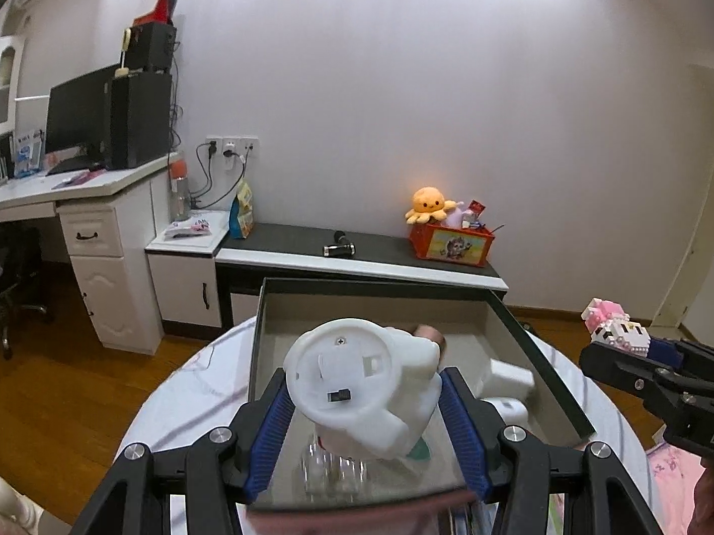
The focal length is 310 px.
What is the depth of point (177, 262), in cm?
101.0
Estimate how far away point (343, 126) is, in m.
1.171
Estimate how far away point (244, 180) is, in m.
1.244
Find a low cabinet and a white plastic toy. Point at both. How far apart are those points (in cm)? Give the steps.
Low cabinet: pixel (362, 260), depth ≈ 119.5 cm
White plastic toy: pixel (362, 381), depth ≈ 9.6 cm
Offset across the image ≈ 15.6 cm
Depth offset = 119.5 − 9.6 = 109.9 cm
Total distance = √(offset across the image² + depth offset²) = √(15.6² + 109.9²) = 111.0 cm
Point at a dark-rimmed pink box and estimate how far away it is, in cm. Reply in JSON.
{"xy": [538, 361], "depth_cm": 28.7}
